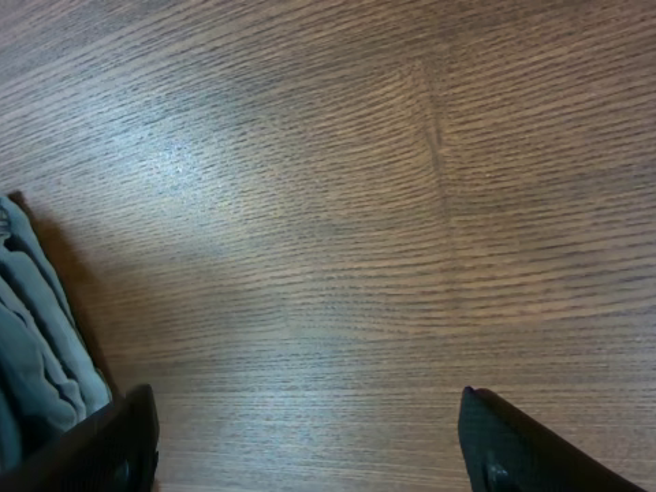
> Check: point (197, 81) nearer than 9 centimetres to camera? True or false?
false
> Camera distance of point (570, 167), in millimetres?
149 millimetres
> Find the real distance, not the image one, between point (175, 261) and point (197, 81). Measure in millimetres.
83 millimetres
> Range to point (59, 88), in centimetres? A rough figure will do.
20 centimetres
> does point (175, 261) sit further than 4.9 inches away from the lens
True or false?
true
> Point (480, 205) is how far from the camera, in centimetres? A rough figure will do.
16 centimetres
